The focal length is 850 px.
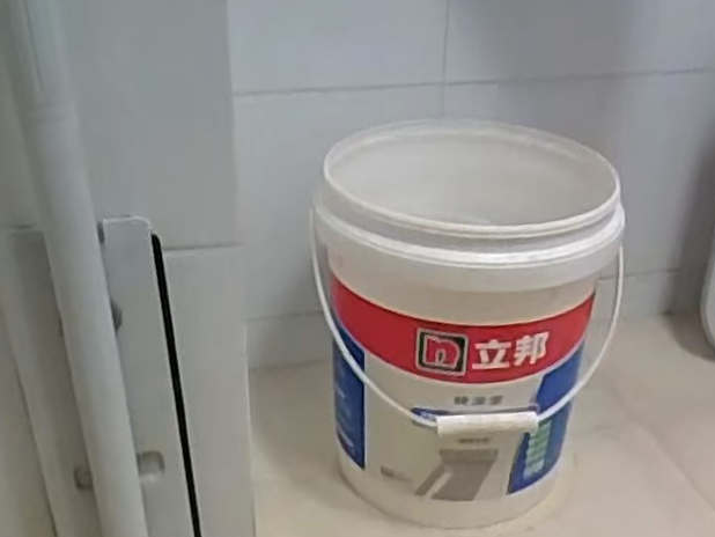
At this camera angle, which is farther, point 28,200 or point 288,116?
point 288,116

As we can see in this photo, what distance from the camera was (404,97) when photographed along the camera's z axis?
1.04m

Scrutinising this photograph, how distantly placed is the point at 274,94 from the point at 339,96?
81 millimetres

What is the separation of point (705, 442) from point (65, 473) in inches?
30.32

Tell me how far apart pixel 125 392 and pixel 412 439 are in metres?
0.32

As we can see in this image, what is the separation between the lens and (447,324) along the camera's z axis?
0.78 m

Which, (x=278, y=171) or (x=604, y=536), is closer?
(x=604, y=536)

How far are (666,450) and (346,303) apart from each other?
48.8 cm

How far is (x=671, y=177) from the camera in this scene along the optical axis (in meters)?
1.23

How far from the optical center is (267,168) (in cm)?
115.7

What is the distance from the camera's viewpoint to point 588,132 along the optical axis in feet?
3.75

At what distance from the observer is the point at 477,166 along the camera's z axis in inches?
38.56

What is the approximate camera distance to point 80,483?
0.66 meters

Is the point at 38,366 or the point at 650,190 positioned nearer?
the point at 38,366

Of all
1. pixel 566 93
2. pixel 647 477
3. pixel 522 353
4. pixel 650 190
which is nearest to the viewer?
pixel 522 353

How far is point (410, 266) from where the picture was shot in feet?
2.44

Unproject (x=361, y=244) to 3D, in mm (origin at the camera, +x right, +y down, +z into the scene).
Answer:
(4, -21, 763)

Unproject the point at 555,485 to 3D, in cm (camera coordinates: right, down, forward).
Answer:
(22.3, 24.4, 95.3)

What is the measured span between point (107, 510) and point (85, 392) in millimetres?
116

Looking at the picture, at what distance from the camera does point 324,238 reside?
0.81 m

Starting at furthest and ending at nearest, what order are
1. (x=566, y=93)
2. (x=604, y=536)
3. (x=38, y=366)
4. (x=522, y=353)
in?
(x=566, y=93) > (x=604, y=536) > (x=522, y=353) > (x=38, y=366)

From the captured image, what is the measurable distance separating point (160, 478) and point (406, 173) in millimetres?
460

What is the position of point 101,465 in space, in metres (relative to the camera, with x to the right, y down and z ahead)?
(-0.196, 0.151, 0.656)
